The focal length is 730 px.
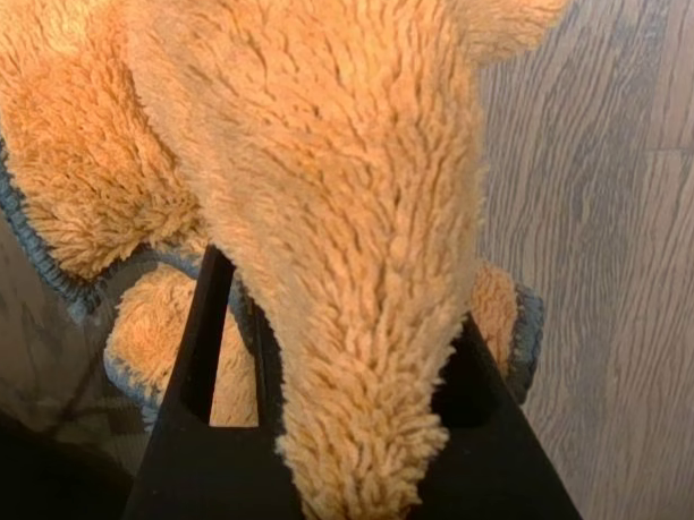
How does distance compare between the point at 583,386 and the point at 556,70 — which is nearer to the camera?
the point at 556,70

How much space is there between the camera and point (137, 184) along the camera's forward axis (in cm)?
10.2

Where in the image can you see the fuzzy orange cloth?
(299, 41)

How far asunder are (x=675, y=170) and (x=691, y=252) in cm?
6.1

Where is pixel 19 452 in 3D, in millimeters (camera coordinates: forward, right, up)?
(524, -245, -145)

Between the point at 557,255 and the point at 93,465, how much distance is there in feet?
1.25

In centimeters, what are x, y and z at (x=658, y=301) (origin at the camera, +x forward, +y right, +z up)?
(51.7, 20.6, -2.8)

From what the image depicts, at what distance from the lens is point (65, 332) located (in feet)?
1.67

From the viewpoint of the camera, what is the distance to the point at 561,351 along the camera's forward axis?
0.53m

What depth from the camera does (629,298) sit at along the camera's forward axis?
51.3cm

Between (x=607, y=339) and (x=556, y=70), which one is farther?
(x=607, y=339)

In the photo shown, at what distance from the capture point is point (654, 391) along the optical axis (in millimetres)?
551

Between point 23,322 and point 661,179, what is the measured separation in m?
0.44

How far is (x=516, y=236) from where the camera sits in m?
0.49

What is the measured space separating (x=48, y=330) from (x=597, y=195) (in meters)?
0.38

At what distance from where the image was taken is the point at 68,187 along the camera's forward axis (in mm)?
100

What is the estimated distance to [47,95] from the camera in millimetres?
97
